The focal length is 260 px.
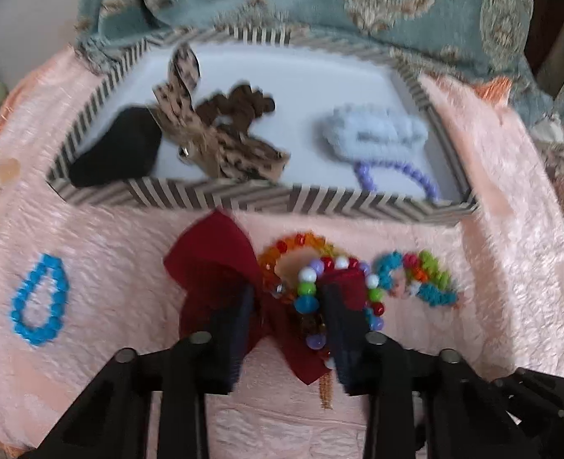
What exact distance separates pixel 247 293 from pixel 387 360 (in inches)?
2.38

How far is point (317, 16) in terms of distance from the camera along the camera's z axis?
265 millimetres

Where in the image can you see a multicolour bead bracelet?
[310, 287]

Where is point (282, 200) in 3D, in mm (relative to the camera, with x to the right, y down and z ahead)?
(0, -17, 150)

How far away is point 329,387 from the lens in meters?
0.12

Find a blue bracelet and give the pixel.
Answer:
(39,299)

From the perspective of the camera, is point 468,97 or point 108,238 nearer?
point 108,238

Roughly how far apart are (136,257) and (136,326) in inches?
1.69

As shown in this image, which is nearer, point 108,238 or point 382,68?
point 108,238

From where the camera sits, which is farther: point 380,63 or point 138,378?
point 380,63

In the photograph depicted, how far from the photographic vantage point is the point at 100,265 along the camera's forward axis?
0.14 meters

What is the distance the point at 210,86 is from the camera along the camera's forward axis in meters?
0.22

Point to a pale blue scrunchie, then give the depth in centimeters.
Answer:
(372, 133), 16.9 centimeters

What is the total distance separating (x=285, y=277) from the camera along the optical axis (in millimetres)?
148

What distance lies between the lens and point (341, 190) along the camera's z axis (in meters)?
0.14

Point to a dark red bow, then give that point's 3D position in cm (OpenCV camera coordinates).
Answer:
[211,266], at (-3.4, 1.8, 12.0)

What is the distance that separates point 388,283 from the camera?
0.488 feet

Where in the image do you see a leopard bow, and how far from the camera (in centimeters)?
(190,125), 17.1 centimeters

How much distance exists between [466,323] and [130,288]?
0.23 metres

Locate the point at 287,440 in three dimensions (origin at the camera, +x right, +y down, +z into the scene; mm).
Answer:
(2, 113, 103)

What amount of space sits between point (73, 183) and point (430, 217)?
234mm

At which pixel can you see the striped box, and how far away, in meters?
(248, 200), 0.150 meters

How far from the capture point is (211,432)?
0.10 m
